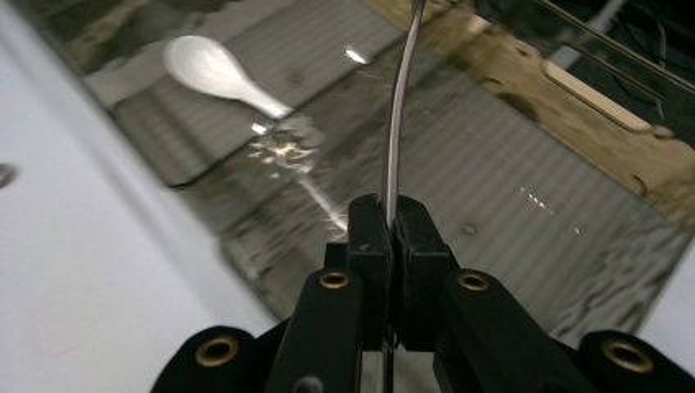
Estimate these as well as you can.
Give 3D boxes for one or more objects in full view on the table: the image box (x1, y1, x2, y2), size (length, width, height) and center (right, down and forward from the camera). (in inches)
- white plastic spoon: [164, 36, 292, 118], [4.0, 1.6, 0.9], [-3.6, -3.6, 10.9] in

